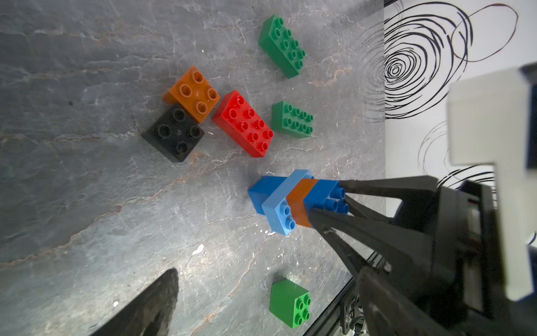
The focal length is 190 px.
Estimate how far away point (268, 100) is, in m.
0.241
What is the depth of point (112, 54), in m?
0.132
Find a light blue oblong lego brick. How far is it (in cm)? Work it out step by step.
Location: (275, 205)
Edges: (273, 230), (292, 172)
Size in pixels = √((292 - 273)² + (230 - 172)²) = 61 px
Real size ≈ 6.0 cm
Depth = focal length × real size / size in pixels = 190 × 6.0 / 61 = 18.7 cm
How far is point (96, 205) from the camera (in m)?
0.127
